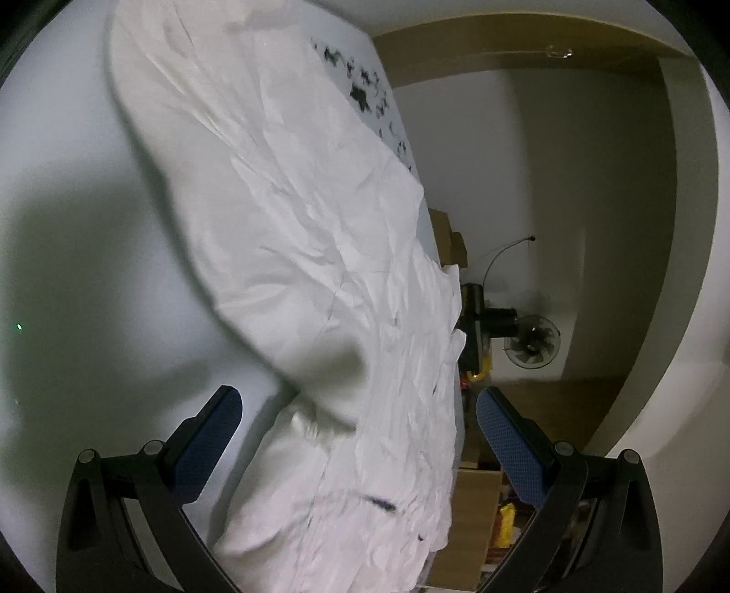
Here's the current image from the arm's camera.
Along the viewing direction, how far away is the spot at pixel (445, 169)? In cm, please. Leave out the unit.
143.5
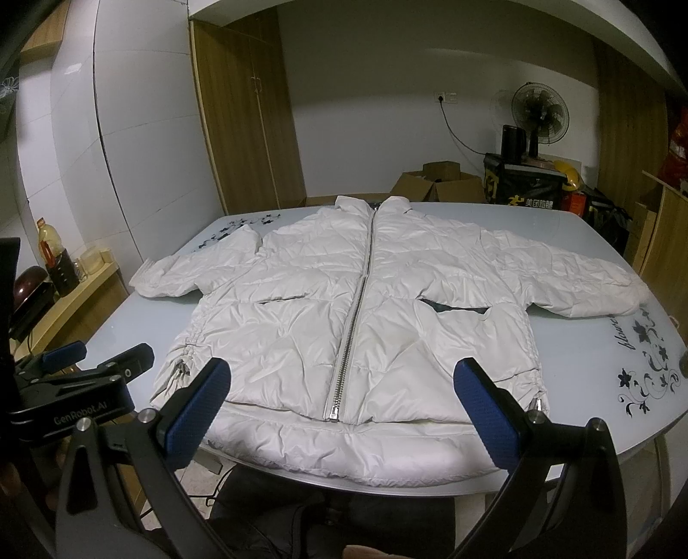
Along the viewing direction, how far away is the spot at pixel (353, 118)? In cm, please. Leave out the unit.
161.5
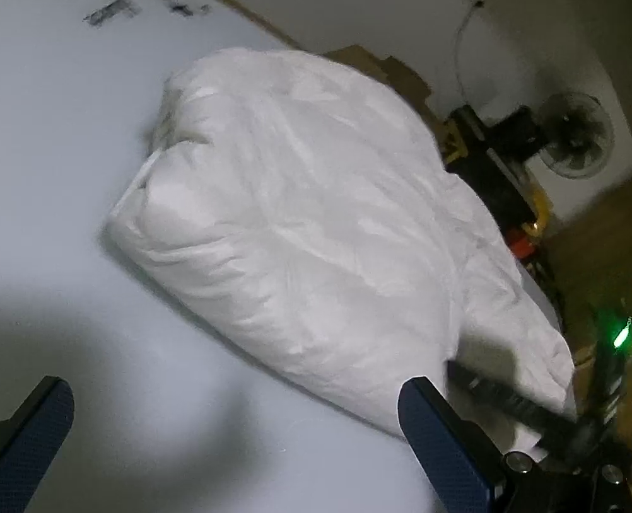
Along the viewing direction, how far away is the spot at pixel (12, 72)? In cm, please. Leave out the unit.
21.1
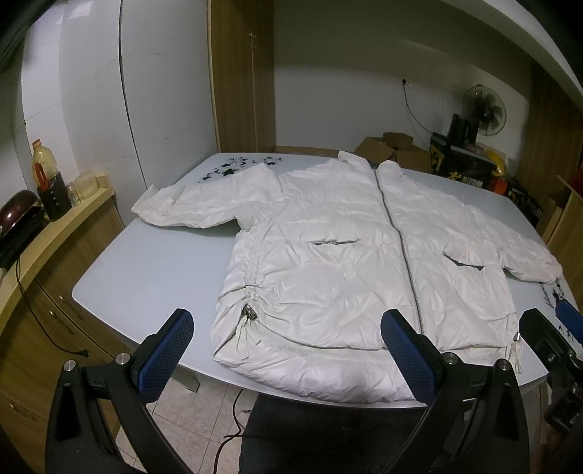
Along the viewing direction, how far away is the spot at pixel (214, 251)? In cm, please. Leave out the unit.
35.4
